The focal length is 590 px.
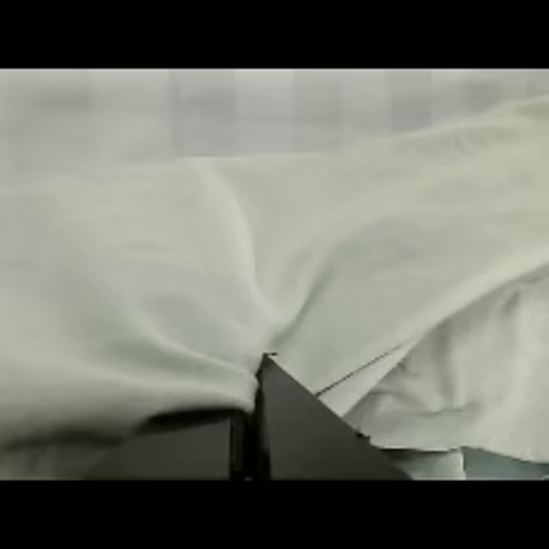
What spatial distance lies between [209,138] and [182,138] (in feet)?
0.051

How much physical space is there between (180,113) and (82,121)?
2.02 inches

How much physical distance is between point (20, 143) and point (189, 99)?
3.51 inches

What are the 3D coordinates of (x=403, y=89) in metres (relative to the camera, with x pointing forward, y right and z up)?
(0.387, 0.097, 0.128)

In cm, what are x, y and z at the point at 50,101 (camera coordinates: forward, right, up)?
(26.4, -9.2, 8.2)

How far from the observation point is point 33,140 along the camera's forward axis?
0.852 ft

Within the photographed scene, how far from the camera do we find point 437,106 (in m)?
0.405

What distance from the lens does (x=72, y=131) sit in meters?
0.270

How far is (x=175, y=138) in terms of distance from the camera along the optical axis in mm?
298

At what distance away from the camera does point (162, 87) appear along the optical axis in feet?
0.964

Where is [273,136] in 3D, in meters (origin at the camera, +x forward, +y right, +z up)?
(0.331, 0.010, 0.083)

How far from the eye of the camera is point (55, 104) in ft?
0.869

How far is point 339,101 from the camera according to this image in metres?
0.358

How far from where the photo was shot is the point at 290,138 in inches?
13.27

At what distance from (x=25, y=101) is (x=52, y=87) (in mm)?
14

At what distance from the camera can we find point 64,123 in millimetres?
268
